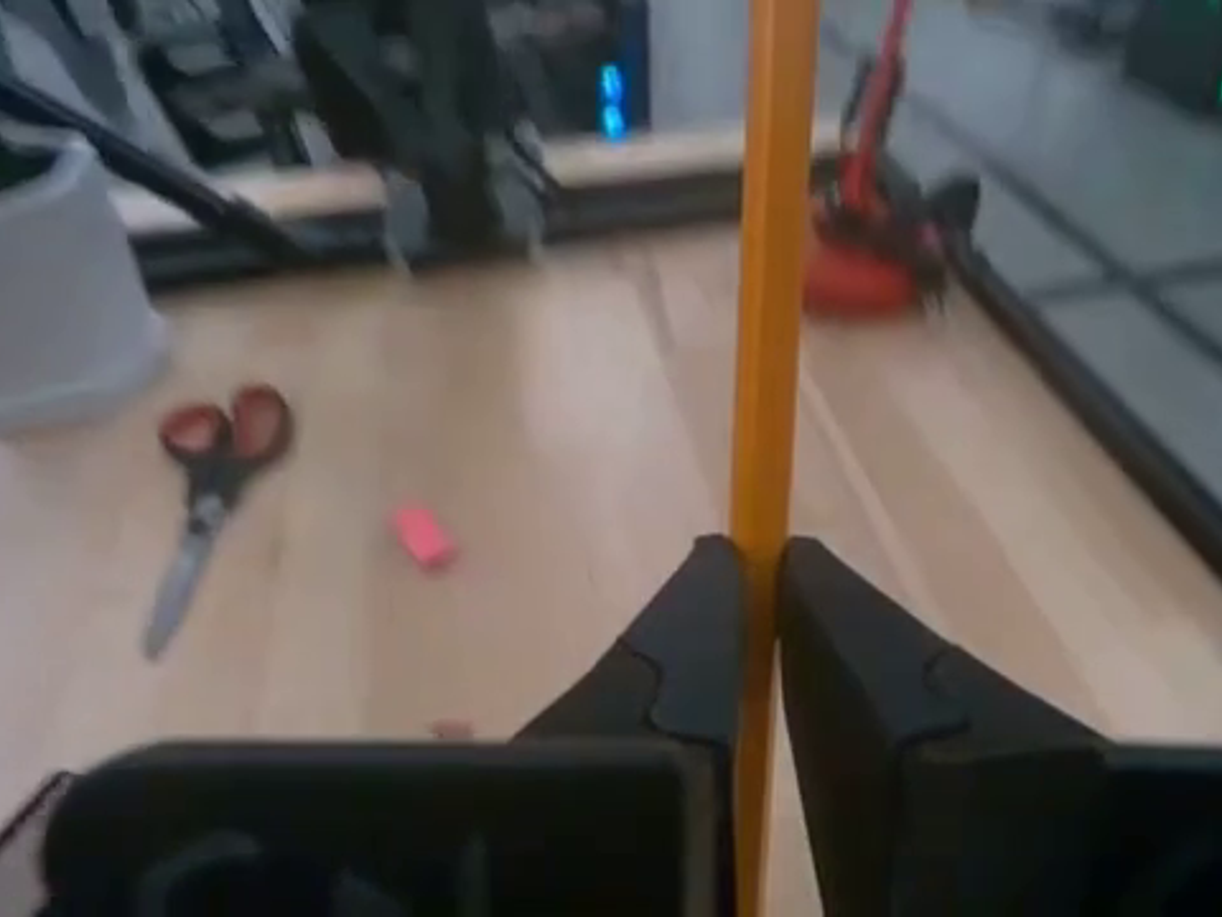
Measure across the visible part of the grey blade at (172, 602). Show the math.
Actual size: about 7.3 cm
Edges: (150, 659), (199, 533)
Apparent size = sqrt((199 - 150)^2 + (659 - 533)^2) = 135 px
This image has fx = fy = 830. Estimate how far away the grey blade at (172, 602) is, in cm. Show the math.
Depth = focal length * actual size / apparent size = 830 * 7.3 / 135 = 44.9 cm
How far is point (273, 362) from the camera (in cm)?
57.0
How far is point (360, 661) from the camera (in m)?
0.396
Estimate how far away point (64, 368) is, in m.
0.507
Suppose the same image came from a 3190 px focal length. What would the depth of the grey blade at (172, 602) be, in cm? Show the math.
Depth = focal length * actual size / apparent size = 3190 * 7.3 / 135 = 172.5 cm
